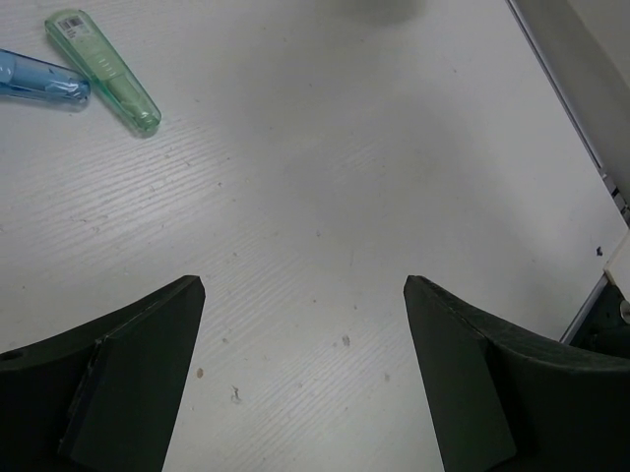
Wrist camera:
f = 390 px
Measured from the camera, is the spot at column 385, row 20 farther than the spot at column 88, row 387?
Yes.
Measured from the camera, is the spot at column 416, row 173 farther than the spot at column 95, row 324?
Yes.
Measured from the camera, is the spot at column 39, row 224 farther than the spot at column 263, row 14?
No.
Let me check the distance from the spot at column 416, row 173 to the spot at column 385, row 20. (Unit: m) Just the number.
0.166
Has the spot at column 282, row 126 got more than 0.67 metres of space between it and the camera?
No.
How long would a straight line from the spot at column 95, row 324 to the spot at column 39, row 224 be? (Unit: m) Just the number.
0.159
